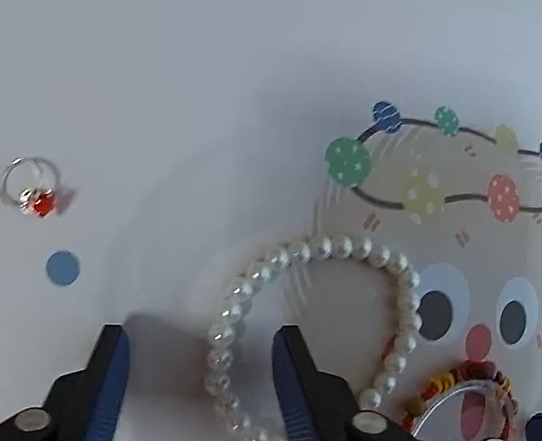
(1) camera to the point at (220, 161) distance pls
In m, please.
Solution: Around 0.139m.
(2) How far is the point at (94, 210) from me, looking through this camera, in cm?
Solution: Around 12.6cm.
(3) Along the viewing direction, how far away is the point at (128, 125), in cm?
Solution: Around 13.2cm.
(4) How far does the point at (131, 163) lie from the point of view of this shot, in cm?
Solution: Around 13.1cm.
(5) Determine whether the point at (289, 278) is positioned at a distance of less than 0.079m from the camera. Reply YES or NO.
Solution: NO.
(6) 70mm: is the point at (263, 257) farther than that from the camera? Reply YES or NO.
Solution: YES.
